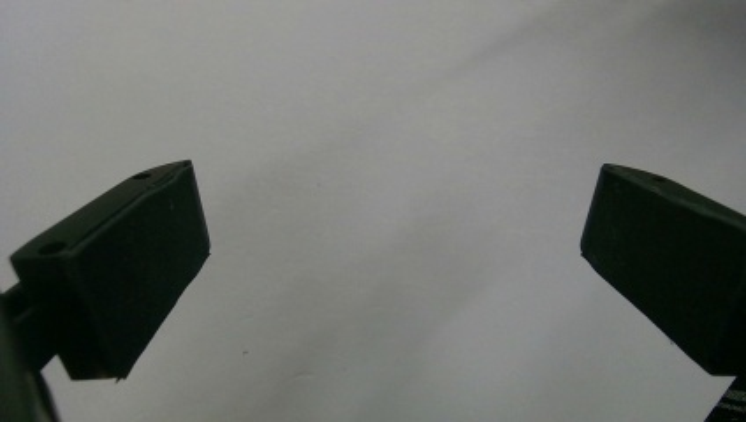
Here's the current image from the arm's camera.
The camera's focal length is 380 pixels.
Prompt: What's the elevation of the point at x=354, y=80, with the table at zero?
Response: ~0 mm

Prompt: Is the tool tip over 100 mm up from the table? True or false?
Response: false

